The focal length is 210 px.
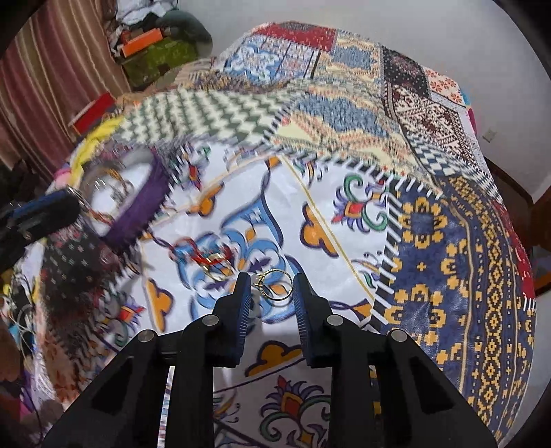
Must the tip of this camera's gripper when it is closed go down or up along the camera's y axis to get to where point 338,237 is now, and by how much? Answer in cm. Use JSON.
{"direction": "up", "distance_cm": 3.0}

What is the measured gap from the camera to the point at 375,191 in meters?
0.15

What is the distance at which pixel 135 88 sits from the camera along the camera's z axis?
119.9 cm

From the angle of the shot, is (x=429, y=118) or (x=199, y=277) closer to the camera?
(x=199, y=277)

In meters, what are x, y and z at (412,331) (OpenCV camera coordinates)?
(0.085, 0.061, 0.093)

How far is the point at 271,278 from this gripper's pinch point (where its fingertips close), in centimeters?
1.5

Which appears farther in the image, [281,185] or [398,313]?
[281,185]

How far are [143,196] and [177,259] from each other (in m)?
0.06

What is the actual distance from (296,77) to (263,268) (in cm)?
45.0

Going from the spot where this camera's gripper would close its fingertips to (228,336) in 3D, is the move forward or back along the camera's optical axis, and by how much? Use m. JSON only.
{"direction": "back", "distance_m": 0.057}

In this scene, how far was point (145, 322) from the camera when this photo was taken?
0.13 m

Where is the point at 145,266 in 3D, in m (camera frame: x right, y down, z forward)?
(-0.102, 0.032, 0.154)

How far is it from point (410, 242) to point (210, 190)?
0.520ft

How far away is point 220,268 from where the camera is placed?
0.500 ft

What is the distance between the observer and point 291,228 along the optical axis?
0.15 meters

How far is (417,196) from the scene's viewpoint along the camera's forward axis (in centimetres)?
13.8

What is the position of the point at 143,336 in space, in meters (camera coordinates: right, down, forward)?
(-0.047, 0.041, 0.063)

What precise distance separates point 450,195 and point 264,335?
20.4 centimetres

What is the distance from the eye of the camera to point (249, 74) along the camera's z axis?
39.0 cm

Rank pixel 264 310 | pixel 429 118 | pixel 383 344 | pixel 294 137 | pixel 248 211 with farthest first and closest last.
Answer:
pixel 429 118 → pixel 294 137 → pixel 248 211 → pixel 264 310 → pixel 383 344

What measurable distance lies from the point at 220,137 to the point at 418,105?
47.5 cm

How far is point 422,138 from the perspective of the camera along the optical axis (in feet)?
0.90

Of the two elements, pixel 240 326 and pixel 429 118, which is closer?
pixel 240 326

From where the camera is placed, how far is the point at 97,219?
5.96 inches

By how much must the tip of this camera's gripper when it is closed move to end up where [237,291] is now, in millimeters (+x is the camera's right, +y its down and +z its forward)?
(-16, -6, -30)

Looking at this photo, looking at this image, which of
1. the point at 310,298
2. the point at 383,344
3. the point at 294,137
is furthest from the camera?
the point at 294,137

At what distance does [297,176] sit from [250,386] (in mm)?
147
